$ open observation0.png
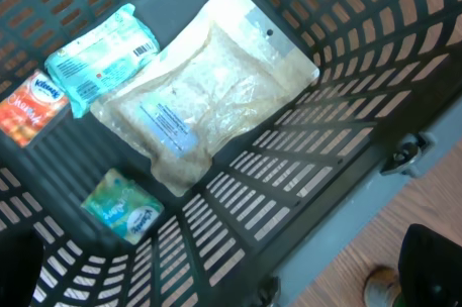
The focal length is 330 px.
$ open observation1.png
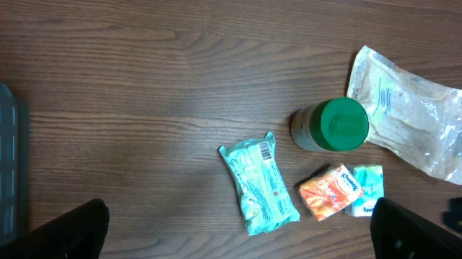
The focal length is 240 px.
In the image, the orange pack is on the right.
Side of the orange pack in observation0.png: left.
